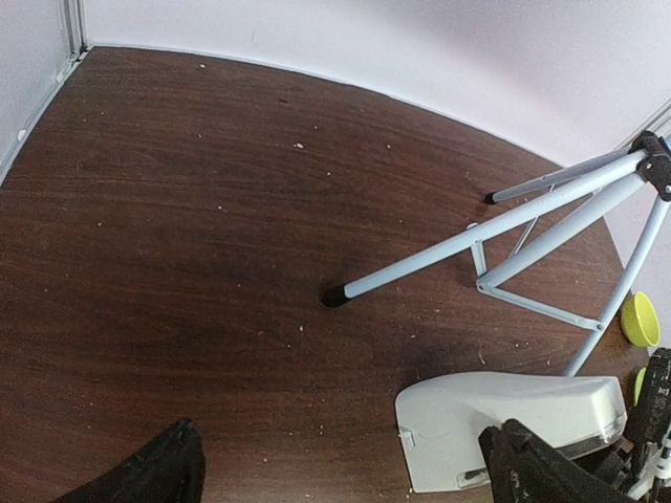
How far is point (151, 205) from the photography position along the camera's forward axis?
12.91 inches

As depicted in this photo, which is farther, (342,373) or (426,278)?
(426,278)

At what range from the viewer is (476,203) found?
0.512m

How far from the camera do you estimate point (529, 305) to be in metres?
0.344

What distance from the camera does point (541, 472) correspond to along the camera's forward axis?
6.5 centimetres

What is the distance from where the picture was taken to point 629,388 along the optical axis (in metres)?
0.474

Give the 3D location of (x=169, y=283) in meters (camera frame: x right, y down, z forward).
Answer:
(-0.163, 0.020, 0.302)

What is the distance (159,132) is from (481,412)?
1.462ft

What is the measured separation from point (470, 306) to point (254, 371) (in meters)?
0.266

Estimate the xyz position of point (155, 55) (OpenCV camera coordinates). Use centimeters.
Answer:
(-29.5, -32.3, 43.3)

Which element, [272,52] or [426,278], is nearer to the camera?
[426,278]

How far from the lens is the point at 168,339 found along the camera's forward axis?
0.280 metres

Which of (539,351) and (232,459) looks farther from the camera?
(539,351)

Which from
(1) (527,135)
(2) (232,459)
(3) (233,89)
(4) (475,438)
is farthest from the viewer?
(1) (527,135)

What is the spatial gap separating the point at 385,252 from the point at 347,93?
294 millimetres

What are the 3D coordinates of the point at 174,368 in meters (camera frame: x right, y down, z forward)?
(-0.146, 0.091, 0.271)

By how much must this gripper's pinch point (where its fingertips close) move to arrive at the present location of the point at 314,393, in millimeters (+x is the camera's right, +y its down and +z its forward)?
(-29, 66, 212)

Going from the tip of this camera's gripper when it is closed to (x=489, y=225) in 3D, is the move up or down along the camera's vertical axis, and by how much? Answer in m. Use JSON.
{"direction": "up", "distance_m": 0.081}

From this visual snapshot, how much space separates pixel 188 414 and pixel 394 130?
1.564ft

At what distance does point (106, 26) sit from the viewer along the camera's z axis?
0.398 m

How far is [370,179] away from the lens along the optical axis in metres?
0.452

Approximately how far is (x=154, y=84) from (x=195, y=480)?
50.1 centimetres

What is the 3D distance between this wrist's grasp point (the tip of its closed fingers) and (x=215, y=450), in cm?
21.8

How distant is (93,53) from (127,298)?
1.408ft

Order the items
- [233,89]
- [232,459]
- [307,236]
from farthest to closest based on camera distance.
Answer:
1. [233,89]
2. [307,236]
3. [232,459]

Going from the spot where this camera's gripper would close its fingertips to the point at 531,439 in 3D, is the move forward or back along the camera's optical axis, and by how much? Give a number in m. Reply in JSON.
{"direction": "back", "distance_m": 0.018}

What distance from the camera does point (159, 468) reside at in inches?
2.68
